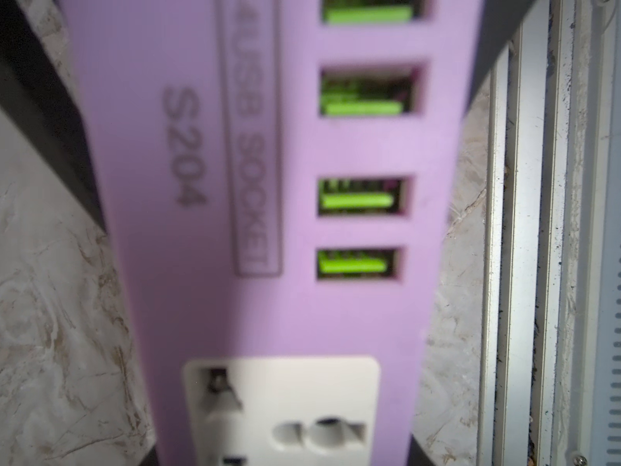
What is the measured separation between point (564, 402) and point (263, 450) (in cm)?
30.8

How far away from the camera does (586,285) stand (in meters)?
0.24

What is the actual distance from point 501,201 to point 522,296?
0.258 feet

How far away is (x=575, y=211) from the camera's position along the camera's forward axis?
0.793 feet

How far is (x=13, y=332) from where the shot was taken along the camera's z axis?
223 millimetres

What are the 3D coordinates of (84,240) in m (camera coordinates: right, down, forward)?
(-0.212, 0.007, 0.225)

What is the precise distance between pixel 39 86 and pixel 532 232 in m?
0.31

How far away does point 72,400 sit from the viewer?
22.6cm

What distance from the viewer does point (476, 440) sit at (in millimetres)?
241

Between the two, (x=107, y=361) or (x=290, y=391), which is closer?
(x=290, y=391)

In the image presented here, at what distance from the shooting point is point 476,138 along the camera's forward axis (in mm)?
239

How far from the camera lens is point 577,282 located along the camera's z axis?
0.24 meters

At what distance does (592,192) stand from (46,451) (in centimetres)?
54.5

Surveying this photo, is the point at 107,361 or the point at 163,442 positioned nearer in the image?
the point at 163,442

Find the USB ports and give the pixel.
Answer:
(360, 199)

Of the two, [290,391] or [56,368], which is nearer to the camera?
[290,391]

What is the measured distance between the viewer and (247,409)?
5.1cm

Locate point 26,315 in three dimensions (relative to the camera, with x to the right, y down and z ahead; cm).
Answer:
(-27.4, 7.4, 22.3)
